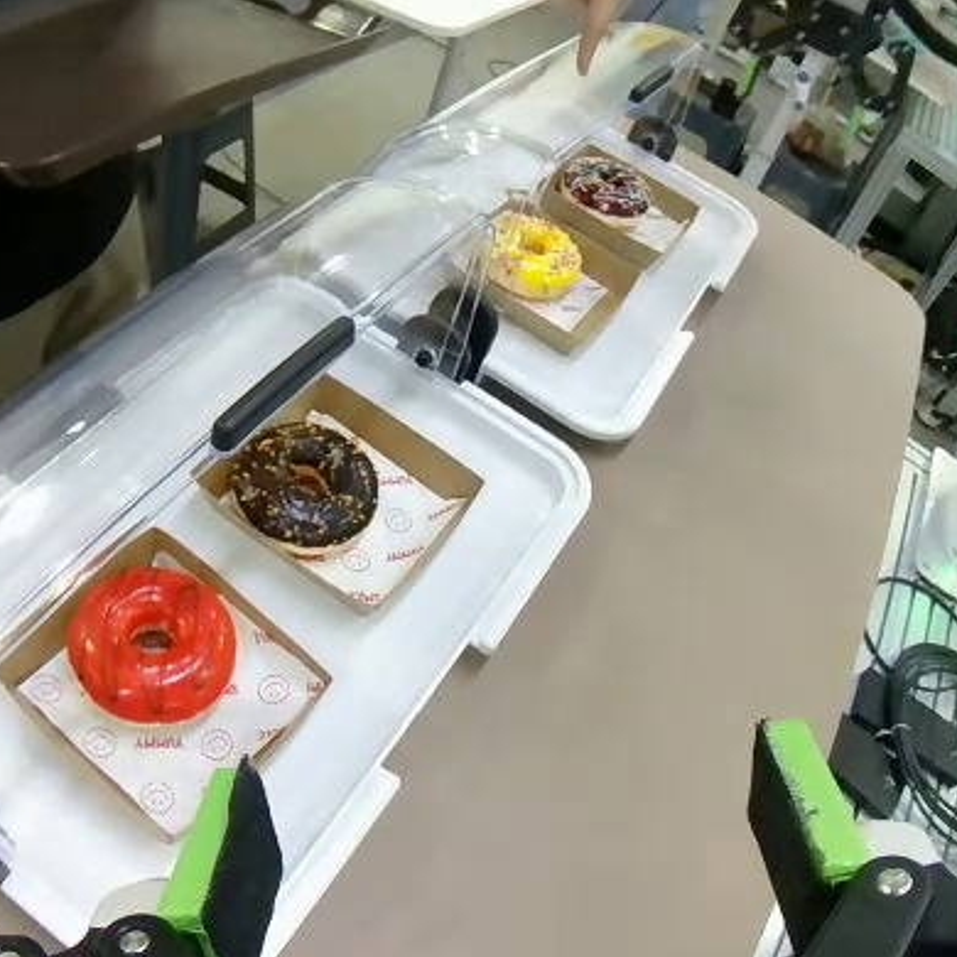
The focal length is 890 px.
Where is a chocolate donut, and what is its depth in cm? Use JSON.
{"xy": [303, 482], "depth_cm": 58.9}
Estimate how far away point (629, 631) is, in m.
0.667
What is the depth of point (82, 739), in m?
0.450
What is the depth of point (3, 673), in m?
0.452
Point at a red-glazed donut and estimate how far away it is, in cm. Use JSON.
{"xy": [150, 636], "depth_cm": 49.8}
